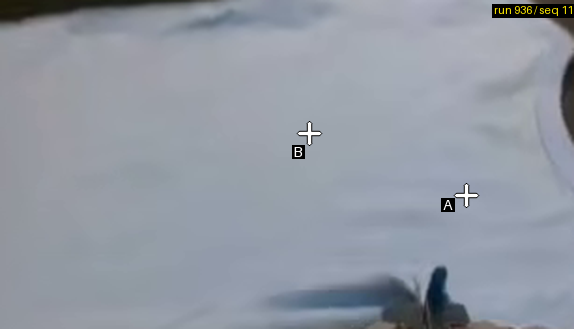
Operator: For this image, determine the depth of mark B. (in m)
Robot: 0.456
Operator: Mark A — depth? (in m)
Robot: 0.367
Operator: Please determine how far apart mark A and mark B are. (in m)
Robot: 0.135
